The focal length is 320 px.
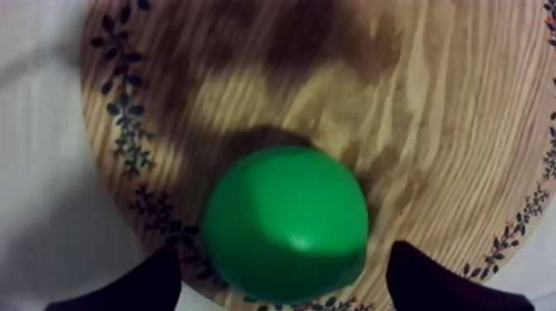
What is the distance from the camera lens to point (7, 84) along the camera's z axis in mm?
134
